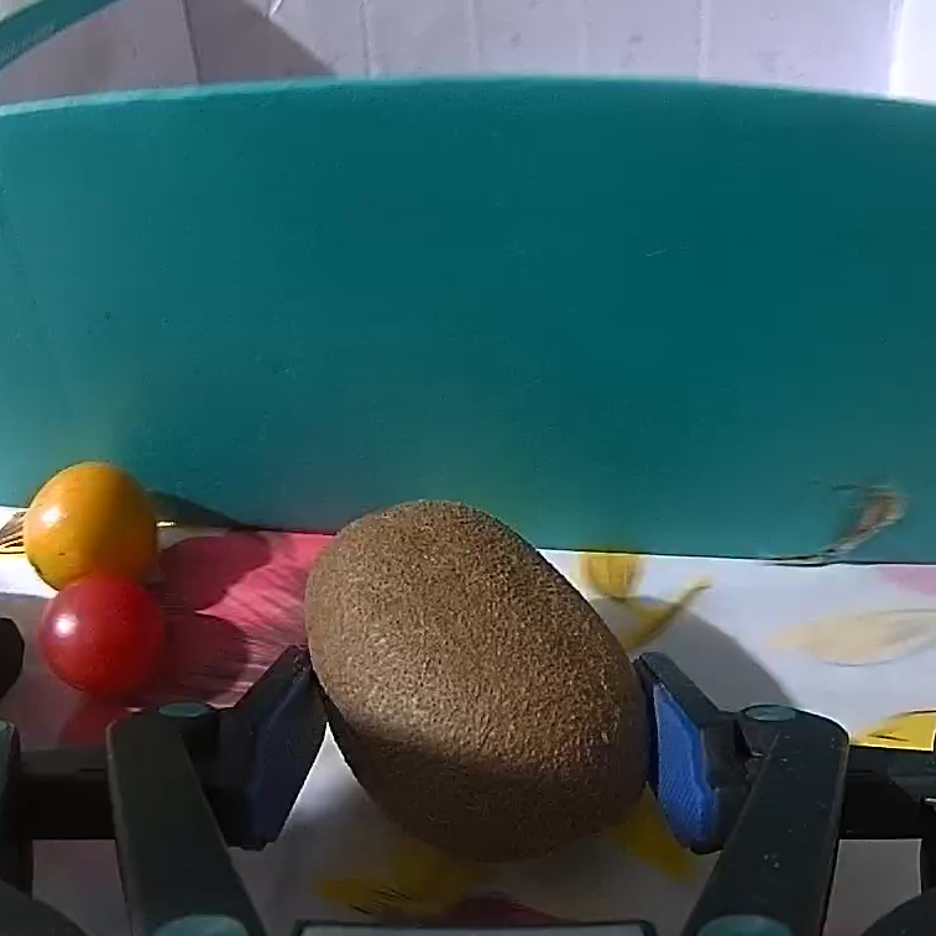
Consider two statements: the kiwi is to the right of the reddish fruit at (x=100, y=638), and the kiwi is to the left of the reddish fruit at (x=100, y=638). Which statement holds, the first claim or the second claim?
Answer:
the first claim
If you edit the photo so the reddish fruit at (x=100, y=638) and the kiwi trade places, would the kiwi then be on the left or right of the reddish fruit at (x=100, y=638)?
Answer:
left
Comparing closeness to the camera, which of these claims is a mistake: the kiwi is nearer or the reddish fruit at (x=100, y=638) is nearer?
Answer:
the reddish fruit is nearer
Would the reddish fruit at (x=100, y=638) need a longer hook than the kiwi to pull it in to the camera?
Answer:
yes
